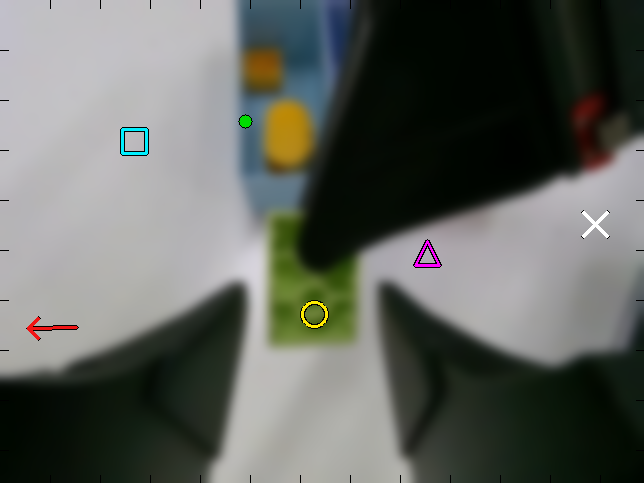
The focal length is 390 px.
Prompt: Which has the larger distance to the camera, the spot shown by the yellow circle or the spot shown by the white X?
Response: The spot shown by the white X

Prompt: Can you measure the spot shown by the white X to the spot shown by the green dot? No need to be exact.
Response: Roughly 14 inches

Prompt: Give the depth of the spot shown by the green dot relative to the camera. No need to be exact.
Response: Roughly 13 inches

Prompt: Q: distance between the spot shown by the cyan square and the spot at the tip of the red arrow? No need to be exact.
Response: Roughly 7 inches

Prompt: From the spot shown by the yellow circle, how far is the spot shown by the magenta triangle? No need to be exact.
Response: Roughly 9 inches

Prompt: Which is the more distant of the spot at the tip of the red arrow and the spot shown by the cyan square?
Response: The spot shown by the cyan square

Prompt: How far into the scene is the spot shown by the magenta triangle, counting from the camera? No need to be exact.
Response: Roughly 14 inches

